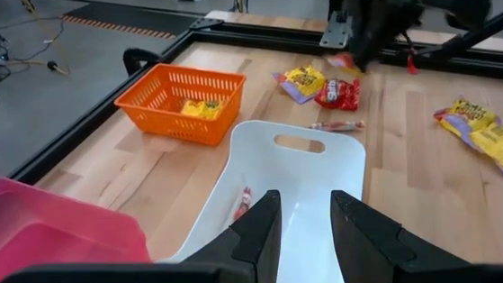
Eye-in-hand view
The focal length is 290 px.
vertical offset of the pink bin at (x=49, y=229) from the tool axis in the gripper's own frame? 13.3 cm down.
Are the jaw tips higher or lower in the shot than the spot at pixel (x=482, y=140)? Lower.
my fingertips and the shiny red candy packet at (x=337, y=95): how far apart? About 37.4 cm.
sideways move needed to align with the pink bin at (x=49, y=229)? 26.3 cm left.
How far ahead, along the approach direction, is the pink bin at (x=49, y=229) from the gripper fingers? About 17.1 cm.
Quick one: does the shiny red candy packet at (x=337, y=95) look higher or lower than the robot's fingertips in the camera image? Higher.
